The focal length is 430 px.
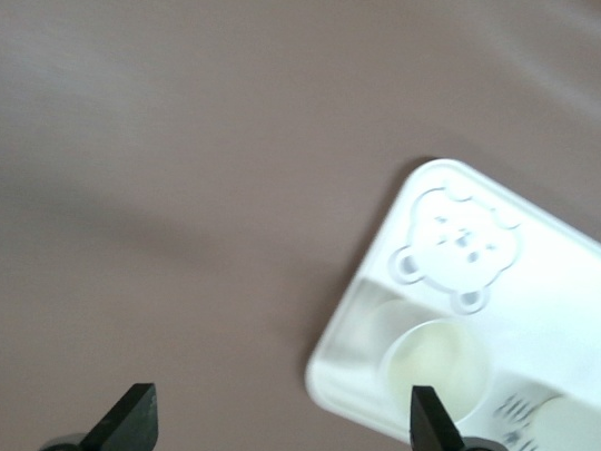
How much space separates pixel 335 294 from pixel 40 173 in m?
0.234

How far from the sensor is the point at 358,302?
340 mm

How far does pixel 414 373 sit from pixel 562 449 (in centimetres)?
14.1

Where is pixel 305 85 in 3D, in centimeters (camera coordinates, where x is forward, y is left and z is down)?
(32.6, -0.4, -10.4)

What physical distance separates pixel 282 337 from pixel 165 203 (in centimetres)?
13.8

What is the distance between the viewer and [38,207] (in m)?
0.313

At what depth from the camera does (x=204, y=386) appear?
0.340 metres

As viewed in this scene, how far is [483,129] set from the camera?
344mm

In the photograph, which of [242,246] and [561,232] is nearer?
[242,246]

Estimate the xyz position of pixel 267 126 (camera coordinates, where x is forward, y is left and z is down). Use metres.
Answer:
(0.325, 0.024, -0.073)

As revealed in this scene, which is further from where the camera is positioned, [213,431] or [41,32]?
[213,431]

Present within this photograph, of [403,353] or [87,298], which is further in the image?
[403,353]

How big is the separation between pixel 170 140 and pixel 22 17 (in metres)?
0.123

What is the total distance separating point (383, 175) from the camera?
33.9 centimetres

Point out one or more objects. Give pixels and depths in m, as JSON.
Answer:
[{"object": "tray", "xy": [552, 296], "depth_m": 0.364}]

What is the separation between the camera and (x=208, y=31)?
31.4 cm

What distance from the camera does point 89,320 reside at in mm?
325

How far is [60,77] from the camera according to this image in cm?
30.6
